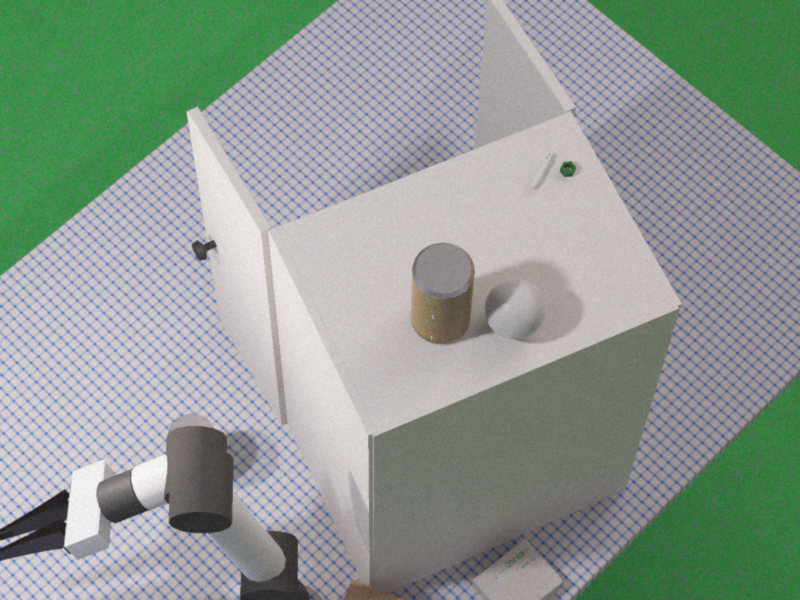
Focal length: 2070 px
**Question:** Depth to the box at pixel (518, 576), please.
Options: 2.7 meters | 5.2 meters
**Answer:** 2.7 meters

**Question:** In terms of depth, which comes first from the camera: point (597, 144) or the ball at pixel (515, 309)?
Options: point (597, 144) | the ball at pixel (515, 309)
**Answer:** the ball at pixel (515, 309)

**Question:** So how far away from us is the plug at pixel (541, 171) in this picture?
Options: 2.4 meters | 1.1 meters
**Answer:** 2.4 meters

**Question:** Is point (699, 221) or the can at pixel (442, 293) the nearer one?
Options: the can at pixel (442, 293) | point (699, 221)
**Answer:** the can at pixel (442, 293)

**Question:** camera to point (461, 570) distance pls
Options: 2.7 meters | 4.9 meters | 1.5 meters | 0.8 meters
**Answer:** 2.7 meters

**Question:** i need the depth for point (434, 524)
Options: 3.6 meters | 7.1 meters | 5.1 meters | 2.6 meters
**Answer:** 2.6 meters

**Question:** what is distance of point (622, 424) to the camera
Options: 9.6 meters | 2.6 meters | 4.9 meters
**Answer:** 2.6 meters

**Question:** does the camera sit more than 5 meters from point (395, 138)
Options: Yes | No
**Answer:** No

